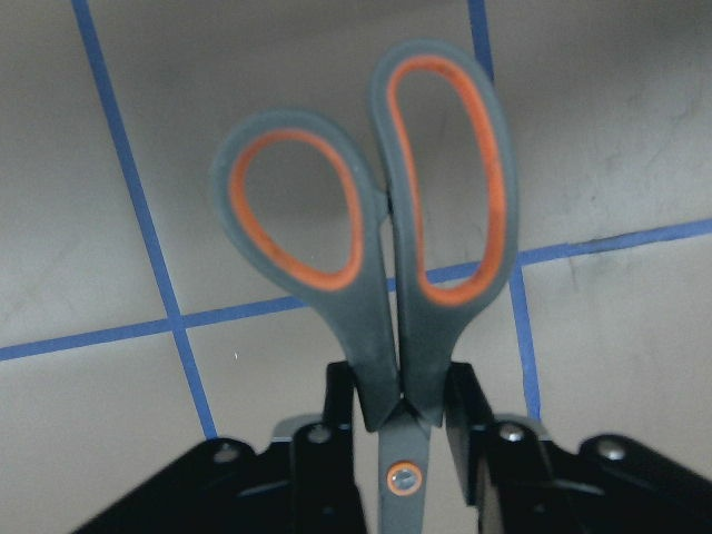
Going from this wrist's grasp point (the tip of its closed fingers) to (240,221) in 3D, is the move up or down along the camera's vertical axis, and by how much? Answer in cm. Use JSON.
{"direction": "up", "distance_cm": 5.0}

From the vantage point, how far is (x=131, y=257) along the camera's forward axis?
36.1cm

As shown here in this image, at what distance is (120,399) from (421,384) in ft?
1.043

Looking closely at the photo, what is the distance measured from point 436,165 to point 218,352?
0.202m

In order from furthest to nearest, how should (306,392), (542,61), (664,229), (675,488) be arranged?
(306,392) > (664,229) > (542,61) > (675,488)

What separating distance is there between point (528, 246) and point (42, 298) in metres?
0.343

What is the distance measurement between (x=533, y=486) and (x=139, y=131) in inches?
13.05

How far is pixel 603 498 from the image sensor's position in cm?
9.9

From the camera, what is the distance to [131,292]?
1.205 feet

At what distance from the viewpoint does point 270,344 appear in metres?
0.371

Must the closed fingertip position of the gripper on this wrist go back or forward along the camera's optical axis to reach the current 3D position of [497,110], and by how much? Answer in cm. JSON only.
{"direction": "forward", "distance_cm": 13.3}

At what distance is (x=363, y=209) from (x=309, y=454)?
62 mm

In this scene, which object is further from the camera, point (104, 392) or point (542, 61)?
point (104, 392)

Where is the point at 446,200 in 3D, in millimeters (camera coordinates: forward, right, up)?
(340, 53, 42)

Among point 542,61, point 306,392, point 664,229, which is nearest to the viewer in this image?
point 542,61

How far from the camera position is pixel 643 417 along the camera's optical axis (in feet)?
1.216

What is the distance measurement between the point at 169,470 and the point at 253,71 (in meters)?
0.279

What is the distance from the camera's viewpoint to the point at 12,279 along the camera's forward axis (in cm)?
37.0

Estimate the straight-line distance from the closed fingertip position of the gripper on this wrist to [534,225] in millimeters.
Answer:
217

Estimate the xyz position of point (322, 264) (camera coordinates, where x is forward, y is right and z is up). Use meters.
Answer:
(0.355, -0.029, 0.001)

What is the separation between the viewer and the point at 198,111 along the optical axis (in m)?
0.334

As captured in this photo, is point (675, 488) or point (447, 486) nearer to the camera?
point (675, 488)

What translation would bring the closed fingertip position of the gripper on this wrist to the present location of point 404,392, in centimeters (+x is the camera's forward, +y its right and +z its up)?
(-0.7, 0.0, 0.2)

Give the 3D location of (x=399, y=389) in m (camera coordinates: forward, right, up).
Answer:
(0.152, 0.010, -0.036)

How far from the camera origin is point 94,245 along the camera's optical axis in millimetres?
360

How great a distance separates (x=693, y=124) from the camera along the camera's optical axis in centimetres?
32.1
